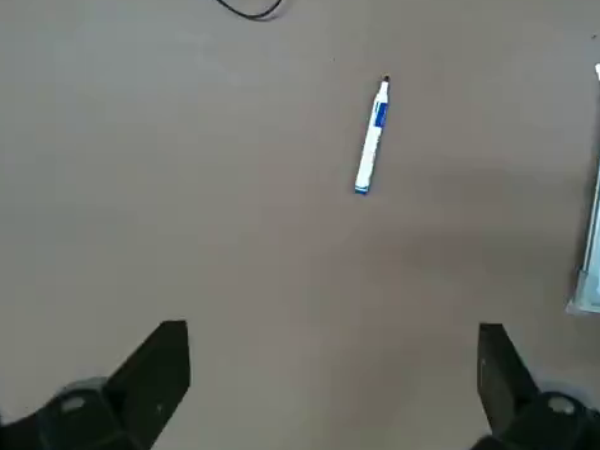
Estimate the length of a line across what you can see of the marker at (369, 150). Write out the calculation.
Actual span ~ 13.6 cm
Endpoints: (359, 193), (387, 76)
Apparent span = sqrt((387 - 359)**2 + (193 - 76)**2) = 120 px
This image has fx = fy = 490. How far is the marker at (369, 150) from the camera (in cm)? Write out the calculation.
Depth = focal length * actual span / apparent span = 490 * 13.6 / 120 = 55.5 cm
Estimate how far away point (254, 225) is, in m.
0.57
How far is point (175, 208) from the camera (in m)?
0.57
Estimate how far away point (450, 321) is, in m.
0.59
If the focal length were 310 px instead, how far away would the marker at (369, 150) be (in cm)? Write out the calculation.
Depth = focal length * actual span / apparent span = 310 * 13.6 / 120 = 35.1 cm
